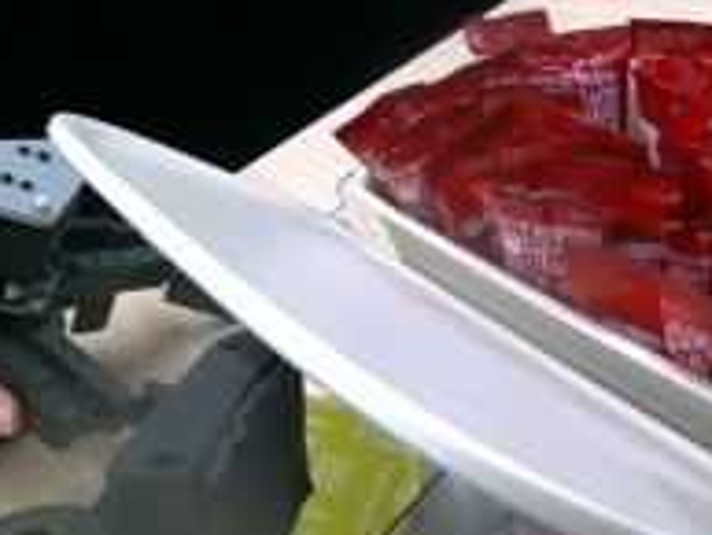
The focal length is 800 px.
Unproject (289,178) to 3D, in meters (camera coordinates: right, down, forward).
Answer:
(-0.040, -0.055, 0.522)

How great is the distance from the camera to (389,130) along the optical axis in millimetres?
197

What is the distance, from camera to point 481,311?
0.180 meters

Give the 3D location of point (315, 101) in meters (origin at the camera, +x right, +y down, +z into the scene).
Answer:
(-0.046, -0.204, 1.025)

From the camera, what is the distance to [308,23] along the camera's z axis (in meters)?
0.989

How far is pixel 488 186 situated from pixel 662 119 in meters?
0.039

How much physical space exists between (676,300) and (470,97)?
81 millimetres

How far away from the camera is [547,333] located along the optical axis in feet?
0.525

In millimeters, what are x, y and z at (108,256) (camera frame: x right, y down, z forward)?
(-114, -4, 396)

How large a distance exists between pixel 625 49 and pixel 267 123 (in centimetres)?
84.6

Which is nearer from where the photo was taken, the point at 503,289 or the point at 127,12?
the point at 503,289

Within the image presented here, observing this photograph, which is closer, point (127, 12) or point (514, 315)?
point (514, 315)

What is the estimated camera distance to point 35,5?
853 mm

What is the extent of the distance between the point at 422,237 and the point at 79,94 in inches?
31.07

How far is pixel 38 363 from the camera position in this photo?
0.334m

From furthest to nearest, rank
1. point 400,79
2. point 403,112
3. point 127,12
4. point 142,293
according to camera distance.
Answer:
point 127,12 > point 400,79 > point 142,293 > point 403,112

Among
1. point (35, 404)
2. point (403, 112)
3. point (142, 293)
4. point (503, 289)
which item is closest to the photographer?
point (503, 289)

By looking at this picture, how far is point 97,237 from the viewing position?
400mm

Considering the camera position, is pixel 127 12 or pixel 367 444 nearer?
pixel 367 444

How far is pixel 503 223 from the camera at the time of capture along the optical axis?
166mm

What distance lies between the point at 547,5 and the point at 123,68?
1.644ft

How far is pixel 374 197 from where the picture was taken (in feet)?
0.688

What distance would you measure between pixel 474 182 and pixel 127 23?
31.69 inches
